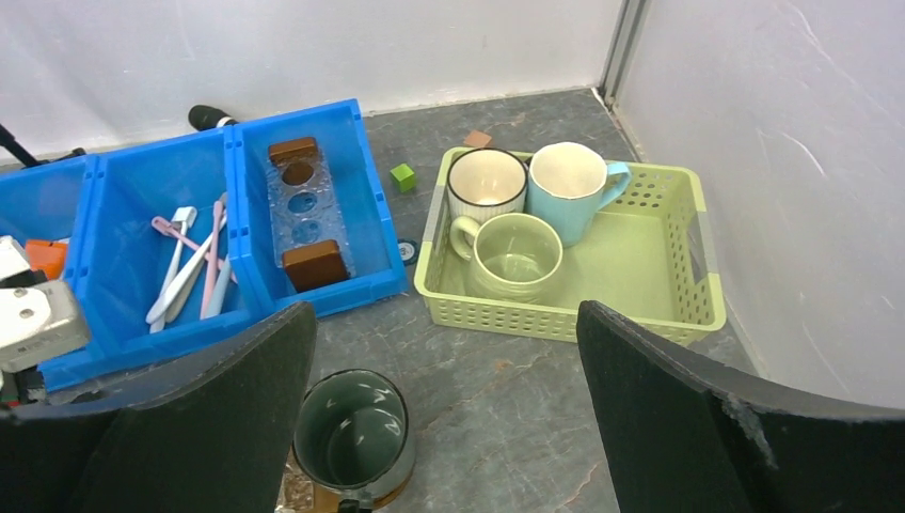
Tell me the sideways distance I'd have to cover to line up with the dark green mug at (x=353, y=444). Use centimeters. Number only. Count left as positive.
8.7
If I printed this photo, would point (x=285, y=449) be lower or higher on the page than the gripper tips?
lower
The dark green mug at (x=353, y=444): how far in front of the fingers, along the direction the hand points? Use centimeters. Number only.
5.3
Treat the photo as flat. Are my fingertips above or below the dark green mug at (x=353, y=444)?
above
